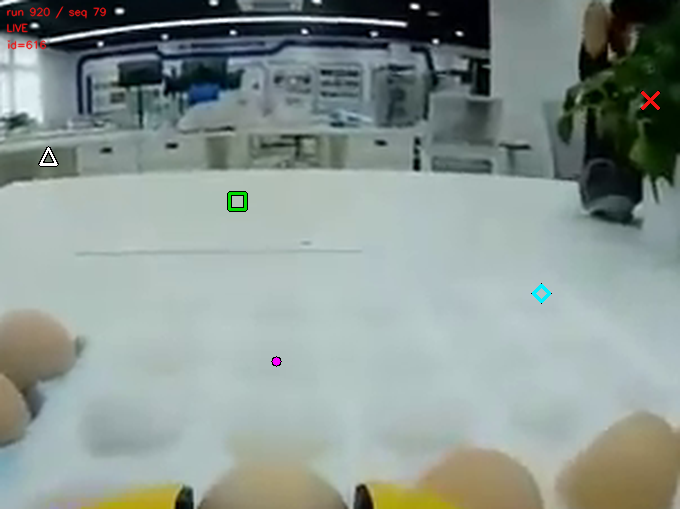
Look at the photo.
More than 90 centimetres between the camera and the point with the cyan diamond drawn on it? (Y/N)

N

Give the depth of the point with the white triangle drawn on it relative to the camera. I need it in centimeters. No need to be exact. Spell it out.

two hundred eighty-three centimetres

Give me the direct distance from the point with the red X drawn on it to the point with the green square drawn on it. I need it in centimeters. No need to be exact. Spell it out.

fifty-eight centimetres

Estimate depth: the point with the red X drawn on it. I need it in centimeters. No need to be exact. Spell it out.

forty-seven centimetres

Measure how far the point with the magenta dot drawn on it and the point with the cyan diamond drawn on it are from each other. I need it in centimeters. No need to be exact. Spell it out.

twenty-six centimetres

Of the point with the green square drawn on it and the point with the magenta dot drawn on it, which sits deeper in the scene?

the point with the green square drawn on it

